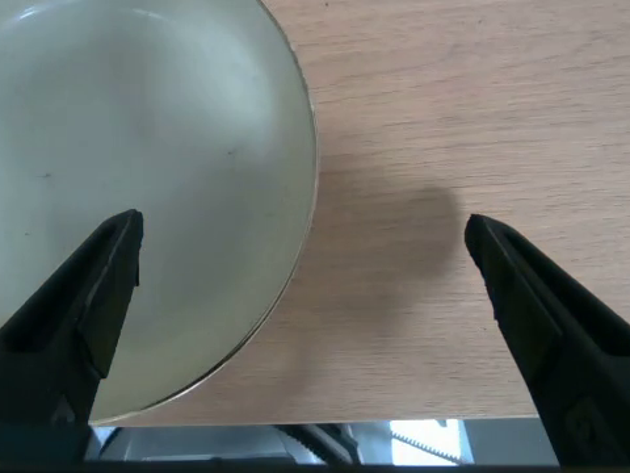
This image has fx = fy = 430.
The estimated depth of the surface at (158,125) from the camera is 15 cm.
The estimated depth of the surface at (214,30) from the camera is 14 cm.
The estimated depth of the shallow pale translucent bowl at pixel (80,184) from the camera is 15 cm.
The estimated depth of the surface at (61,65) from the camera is 15 cm.
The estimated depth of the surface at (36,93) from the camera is 15 cm.
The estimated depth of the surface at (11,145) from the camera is 15 cm.
